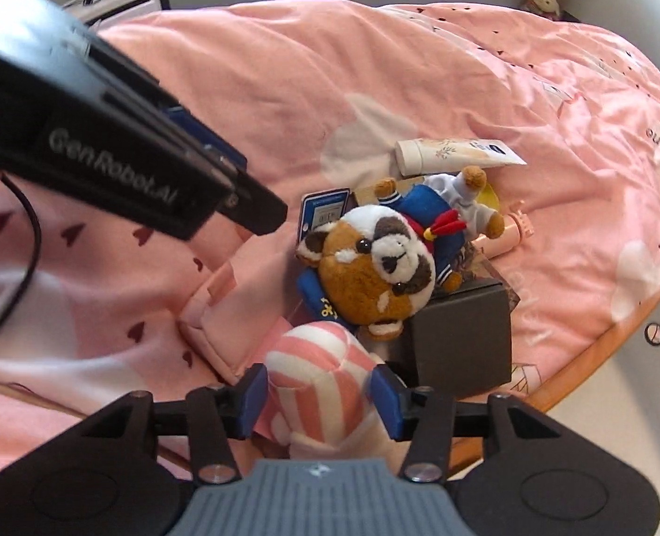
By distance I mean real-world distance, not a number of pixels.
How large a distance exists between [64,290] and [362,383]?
0.158 m

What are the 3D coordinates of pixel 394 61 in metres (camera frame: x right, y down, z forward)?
(0.064, -0.206, 0.302)

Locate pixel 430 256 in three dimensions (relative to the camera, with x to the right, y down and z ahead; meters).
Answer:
(0.057, -0.007, 0.196)

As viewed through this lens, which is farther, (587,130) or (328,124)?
(587,130)

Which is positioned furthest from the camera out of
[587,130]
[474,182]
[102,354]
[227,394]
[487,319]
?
[587,130]

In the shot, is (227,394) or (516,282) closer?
(227,394)

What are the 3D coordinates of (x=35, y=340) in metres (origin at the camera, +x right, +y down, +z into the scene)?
(-0.152, 0.035, 0.131)

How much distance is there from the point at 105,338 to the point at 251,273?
9.8 cm

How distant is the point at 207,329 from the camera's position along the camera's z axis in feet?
0.622

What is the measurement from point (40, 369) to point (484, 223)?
10.31 inches

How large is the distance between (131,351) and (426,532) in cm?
17.3

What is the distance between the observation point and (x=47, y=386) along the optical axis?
12.4cm

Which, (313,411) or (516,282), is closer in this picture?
(313,411)

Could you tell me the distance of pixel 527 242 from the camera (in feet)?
0.992

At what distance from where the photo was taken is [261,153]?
0.248 meters

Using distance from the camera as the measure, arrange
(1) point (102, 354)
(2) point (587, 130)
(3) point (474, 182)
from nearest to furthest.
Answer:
(1) point (102, 354) < (3) point (474, 182) < (2) point (587, 130)

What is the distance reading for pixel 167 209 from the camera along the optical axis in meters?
0.077

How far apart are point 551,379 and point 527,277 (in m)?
0.094

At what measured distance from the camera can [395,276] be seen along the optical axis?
7.22 inches

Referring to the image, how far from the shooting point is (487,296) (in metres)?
0.216

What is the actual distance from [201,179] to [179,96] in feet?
0.593

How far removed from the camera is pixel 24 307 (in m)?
0.130

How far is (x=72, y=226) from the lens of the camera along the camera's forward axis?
152mm
